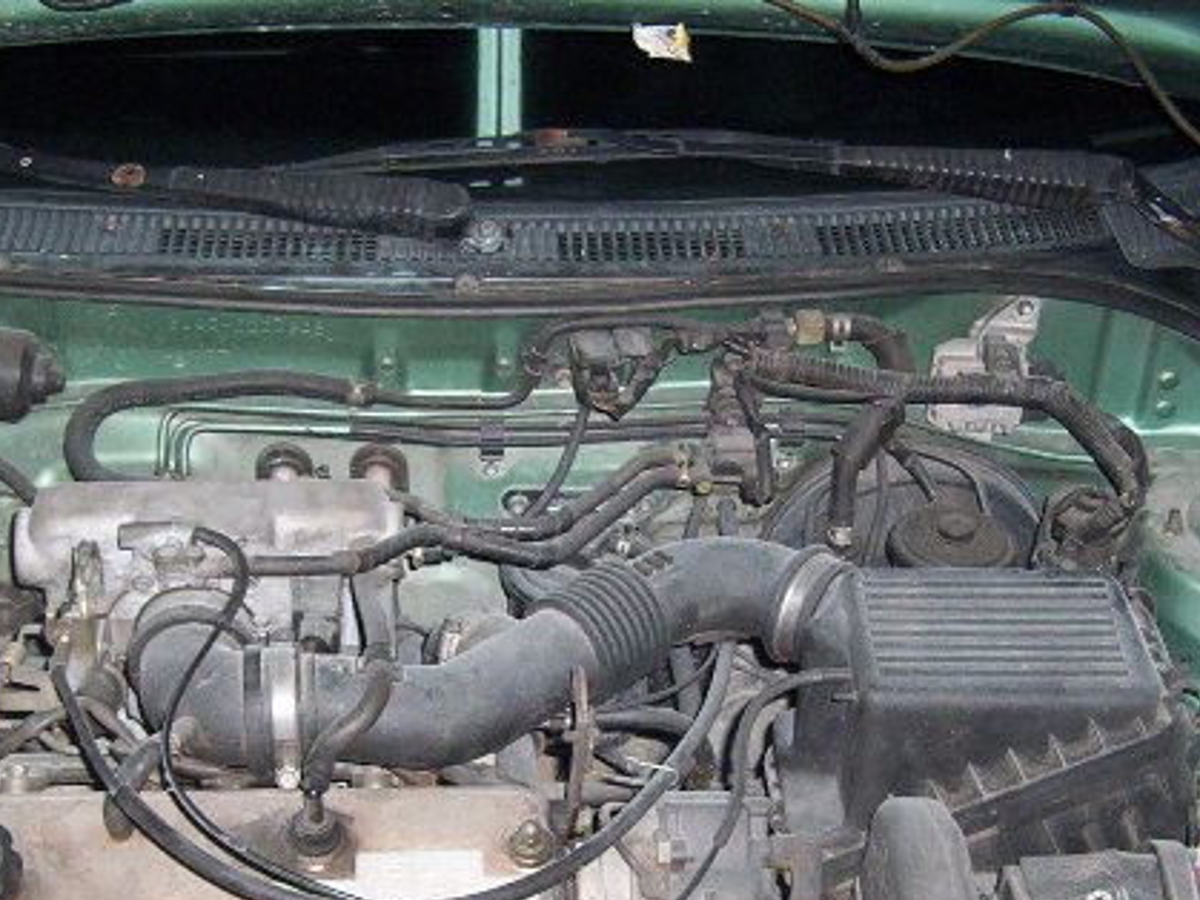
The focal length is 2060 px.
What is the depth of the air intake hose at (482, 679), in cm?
118.5
